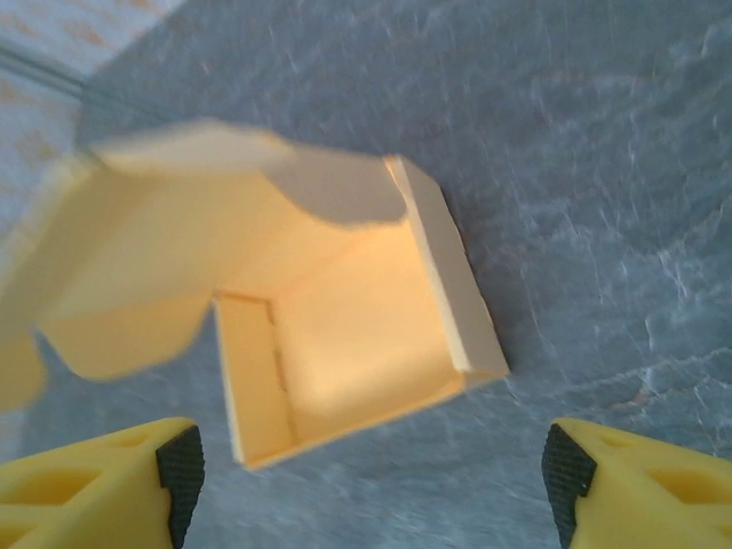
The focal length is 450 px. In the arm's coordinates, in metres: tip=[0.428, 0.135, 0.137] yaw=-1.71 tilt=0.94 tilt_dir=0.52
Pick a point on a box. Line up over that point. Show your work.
Box: at (326, 256)
Where the gripper would land: (559, 410)
Offset right in the picture ≈ -0.123 m
Offset up in the picture ≈ 0.084 m
Picture right, in the arm's axes = (cos(yaw), sin(yaw)) = (cos(-1.71), sin(-1.71)) = (-0.139, -0.990)
Picture up, in the arm's axes = (-sin(yaw), cos(yaw)) = (0.990, -0.139)
Move = offset right × picture right + offset up × picture up = -0.123 × (-0.139, -0.990) + 0.084 × (0.990, -0.139) = (0.100, 0.110) m
Goal = tip + move = (0.428, 0.135) + (0.100, 0.110) = (0.528, 0.245) m
Length of the move = √(0.100² + 0.110²) = 0.149 m
Lined up before the move (within 0.02 m)? 0.149 ≥ 0.02, so no
